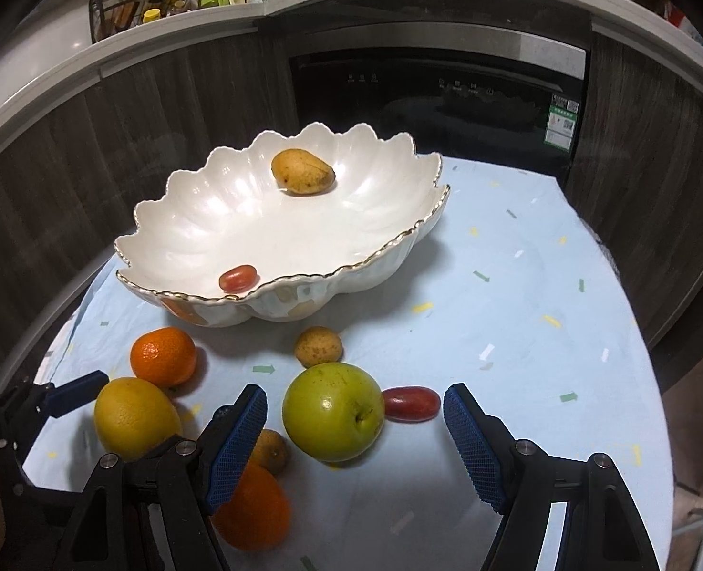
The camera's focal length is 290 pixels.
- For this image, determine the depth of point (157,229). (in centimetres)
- Around 23.7 centimetres
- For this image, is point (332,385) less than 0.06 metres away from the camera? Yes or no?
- No
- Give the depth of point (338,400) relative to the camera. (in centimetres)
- Around 11.3 centimetres
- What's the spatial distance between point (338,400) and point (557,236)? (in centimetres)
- Around 26.2 centimetres
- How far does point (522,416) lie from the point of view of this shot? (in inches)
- Around 5.2 inches
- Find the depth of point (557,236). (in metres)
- Around 0.237 metres
